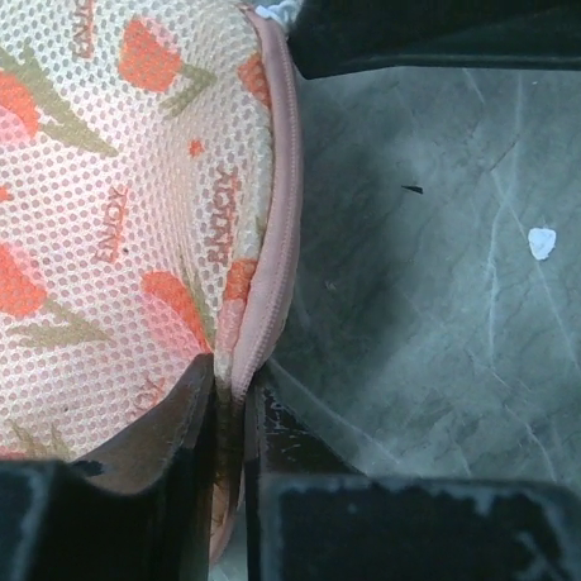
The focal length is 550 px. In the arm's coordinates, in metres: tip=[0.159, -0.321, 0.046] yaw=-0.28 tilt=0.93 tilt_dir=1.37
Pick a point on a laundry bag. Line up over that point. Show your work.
Laundry bag: pixel (13, 167)
Going straight down, the gripper lands at: (236, 371)
Offset right in the picture ~ -0.067 m
Offset up in the picture ~ 0.058 m
Picture right, in the arm's axes = (cos(yaw), sin(yaw)) = (cos(-0.28), sin(-0.28)) = (0.961, -0.276)
Picture up, in the arm's axes = (-sin(yaw), cos(yaw)) = (0.276, 0.961)
Move = offset right * picture right + offset up * picture up = -0.067 * (0.961, -0.276) + 0.058 * (0.276, 0.961) = (-0.048, 0.074) m
Target = tip + move = (0.159, -0.321) + (-0.048, 0.074) = (0.111, -0.247) m
Distance to move = sqrt((-0.048)**2 + 0.074**2) = 0.088 m
Already lined up (within 0.02 m)? 0.088 >= 0.02, so no
